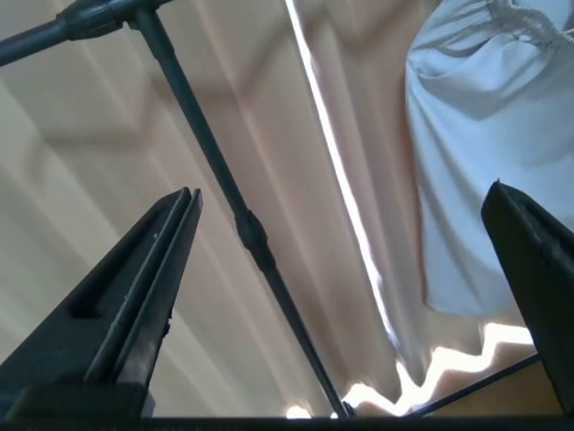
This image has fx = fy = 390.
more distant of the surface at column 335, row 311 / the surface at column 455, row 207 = surface at column 335, row 311
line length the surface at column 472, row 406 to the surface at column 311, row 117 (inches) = 34.6
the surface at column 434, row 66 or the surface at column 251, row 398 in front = surface at column 434, row 66
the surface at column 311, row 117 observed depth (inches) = 24.2
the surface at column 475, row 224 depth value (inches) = 26.1
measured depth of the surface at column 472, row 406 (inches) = 39.0
